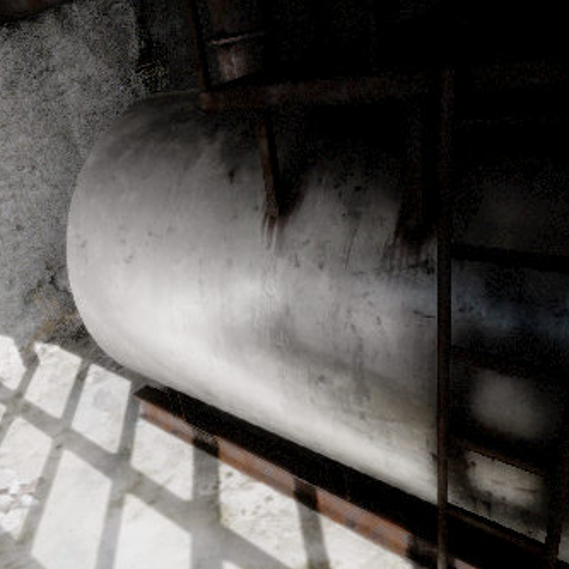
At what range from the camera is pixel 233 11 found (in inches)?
193

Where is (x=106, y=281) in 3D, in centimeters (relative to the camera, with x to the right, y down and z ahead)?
(-179, -3, 524)

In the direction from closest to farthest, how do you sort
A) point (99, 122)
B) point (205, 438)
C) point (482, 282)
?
1. point (482, 282)
2. point (205, 438)
3. point (99, 122)

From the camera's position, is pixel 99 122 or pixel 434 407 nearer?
pixel 434 407

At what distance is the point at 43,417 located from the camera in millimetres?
7105

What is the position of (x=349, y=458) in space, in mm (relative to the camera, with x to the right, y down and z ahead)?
(482, 1392, 4417)

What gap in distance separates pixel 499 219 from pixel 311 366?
1526mm

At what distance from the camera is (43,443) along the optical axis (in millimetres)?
6621

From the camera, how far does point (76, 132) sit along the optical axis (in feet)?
27.6

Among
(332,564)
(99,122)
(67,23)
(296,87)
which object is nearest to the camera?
(296,87)

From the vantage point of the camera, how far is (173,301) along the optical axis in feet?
15.4

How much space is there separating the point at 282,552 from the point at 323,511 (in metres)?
0.58

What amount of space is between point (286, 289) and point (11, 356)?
6095 mm

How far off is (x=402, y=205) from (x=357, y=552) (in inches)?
125

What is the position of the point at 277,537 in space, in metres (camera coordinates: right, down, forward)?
(-0.09, 2.40, 5.12)

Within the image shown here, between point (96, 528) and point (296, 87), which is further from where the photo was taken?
point (96, 528)

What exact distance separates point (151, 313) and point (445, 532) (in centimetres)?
292

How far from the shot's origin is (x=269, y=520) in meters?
5.30

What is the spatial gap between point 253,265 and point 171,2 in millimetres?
7457

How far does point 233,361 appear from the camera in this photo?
4.47 metres

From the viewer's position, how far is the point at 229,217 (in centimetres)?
429

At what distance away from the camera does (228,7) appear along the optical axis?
490cm

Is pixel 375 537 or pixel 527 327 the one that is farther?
pixel 375 537
